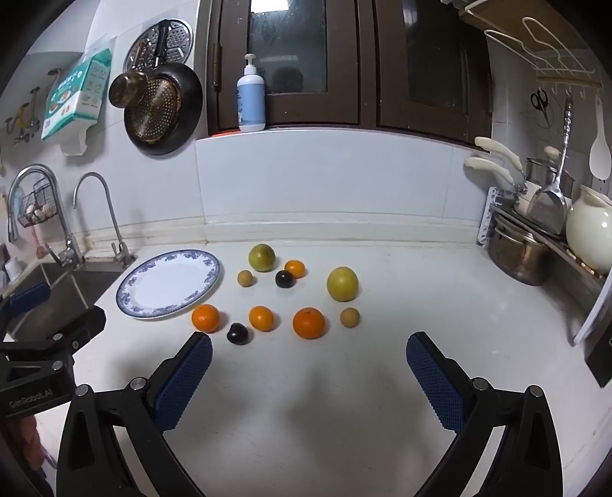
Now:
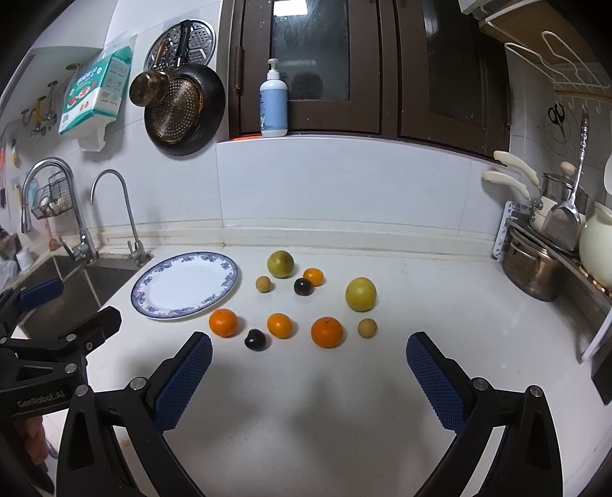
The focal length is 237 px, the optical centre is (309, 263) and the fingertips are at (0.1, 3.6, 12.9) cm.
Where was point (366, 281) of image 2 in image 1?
[347, 270]
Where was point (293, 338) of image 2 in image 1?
[276, 330]
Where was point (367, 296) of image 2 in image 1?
[349, 285]
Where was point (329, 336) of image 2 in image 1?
[311, 326]
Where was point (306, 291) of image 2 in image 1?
[288, 284]
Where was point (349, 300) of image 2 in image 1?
[330, 290]
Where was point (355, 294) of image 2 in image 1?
[337, 284]
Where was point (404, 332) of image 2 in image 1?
[389, 321]
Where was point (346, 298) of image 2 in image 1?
[328, 288]
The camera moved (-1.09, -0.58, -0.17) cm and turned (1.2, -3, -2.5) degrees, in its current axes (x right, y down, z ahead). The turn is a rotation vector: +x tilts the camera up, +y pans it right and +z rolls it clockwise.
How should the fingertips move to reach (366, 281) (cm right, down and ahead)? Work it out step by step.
Same point in image 1: (347, 270)
Lens distortion: small
With the camera's turn undone = (347, 270) rotated by (-1.2, 3, 2.5) degrees = (359, 277)
Disparity in x = 359 - 366 = -7 px, too small to triangulate
Depth by eye ≈ 34.1 cm
Right of the camera ≈ 8.5 cm
Down from the camera ≈ 2.7 cm
From the fingertips = (right, down, depth) - fingertips = (8.5, 2.7, 34.1) - (0.1, 3.6, 12.9) = (8.4, -0.9, 21.2) cm
Is that point where the fingertips would close? no
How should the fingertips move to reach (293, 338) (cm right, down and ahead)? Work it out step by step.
Same point in image 1: (276, 330)
Lens distortion: small
With the camera's turn undone = (276, 330) rotated by (-1.2, 3, 2.5) degrees = (285, 334)
Disparity in x = 285 - 293 = -8 px, too small to triangulate
Depth by eye ≈ 30.4 cm
Right of the camera ≈ -2.0 cm
Down from the camera ≈ 10.0 cm
From the fingertips = (right, down, depth) - fingertips = (-2.0, 10.0, 30.4) - (0.1, 3.6, 12.9) = (-2.1, 6.4, 17.5) cm
Is that point where the fingertips would close? no
